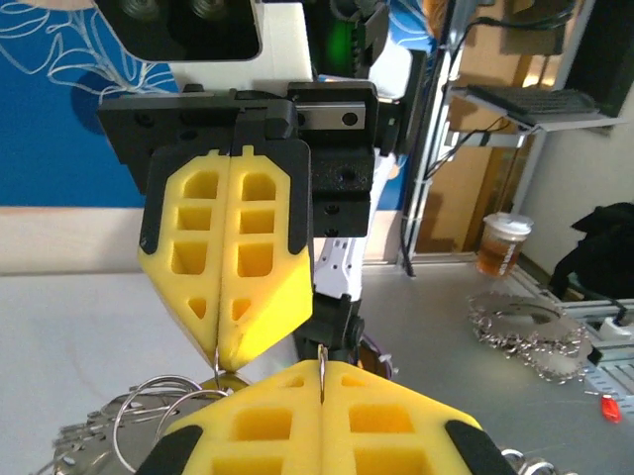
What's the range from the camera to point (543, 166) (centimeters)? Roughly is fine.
248 centimeters.
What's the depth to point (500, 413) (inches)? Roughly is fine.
21 inches.
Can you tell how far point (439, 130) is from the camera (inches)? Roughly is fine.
29 inches.
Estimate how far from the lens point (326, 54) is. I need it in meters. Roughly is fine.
0.24 meters.
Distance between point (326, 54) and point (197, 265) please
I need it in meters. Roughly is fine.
0.18 meters.
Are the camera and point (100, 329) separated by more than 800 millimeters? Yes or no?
No.
